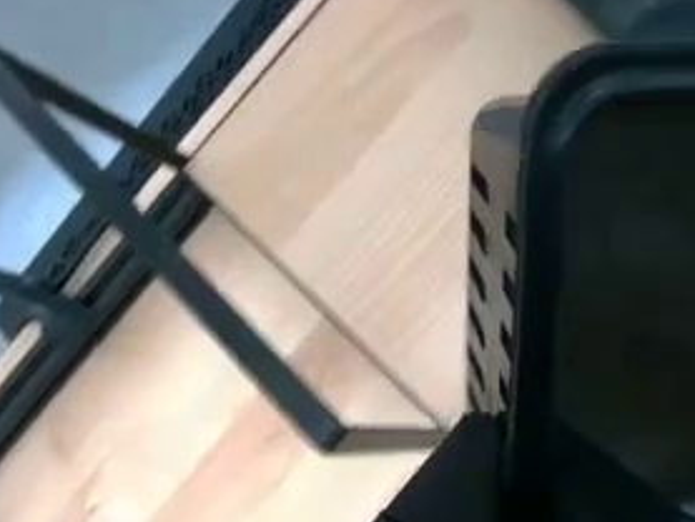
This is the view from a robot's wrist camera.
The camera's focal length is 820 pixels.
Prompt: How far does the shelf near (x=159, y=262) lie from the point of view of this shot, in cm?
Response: 26.0 cm

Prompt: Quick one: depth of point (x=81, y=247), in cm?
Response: 48.5 cm

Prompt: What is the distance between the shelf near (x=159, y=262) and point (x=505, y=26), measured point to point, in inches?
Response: 8.4 in

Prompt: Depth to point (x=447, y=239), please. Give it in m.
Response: 0.370 m

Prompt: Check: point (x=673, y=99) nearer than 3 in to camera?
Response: no

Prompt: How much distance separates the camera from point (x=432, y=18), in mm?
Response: 399 mm

